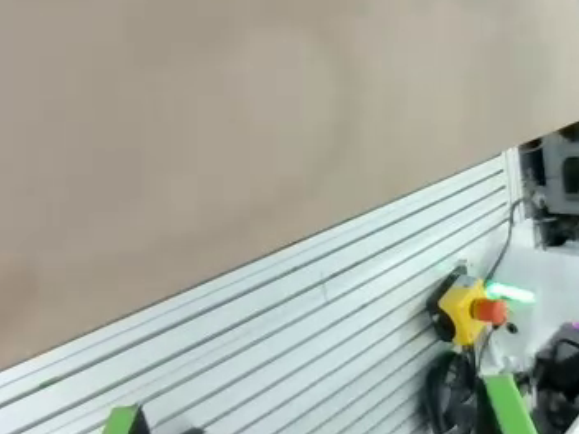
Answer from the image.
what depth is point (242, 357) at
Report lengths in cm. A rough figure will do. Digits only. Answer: 65
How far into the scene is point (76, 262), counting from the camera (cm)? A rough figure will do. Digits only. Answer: 37
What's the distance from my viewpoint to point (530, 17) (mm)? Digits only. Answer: 781
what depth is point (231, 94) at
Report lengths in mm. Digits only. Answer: 449
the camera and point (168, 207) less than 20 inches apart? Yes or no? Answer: yes
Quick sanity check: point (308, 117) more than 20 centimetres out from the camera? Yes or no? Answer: yes
